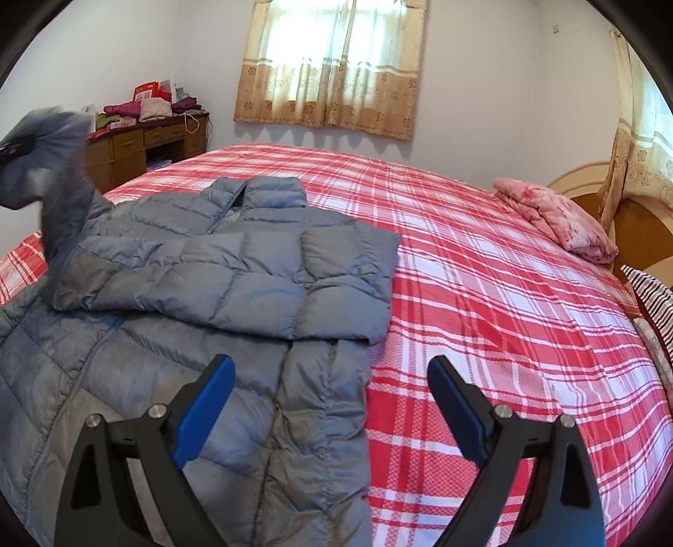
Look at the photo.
1. What's the camera's distance to the red plaid bed near x=483, y=294, in cm? Roughly is fine.
About 29 centimeters.
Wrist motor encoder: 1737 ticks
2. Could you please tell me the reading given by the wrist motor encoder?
1737 ticks
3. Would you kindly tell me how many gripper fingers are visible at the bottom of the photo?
There are two gripper fingers visible.
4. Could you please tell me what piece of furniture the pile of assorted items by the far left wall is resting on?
A brown wooden desk
5. How far does the camera sit from the spot at pixel x=452, y=223, in cm? Roughly is fine.
About 50 centimeters.
6. hey which is further back, the grey-blue puffer jacket near x=236, y=274 or the wooden desk near x=147, y=139
The wooden desk.
7. Based on this photo, what's the distance between the red plaid bed near x=483, y=294 and the spot at pixel x=344, y=67, in cm? Roughly is fine.
About 211 centimeters.
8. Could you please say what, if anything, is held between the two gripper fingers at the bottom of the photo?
Nothing is held between them
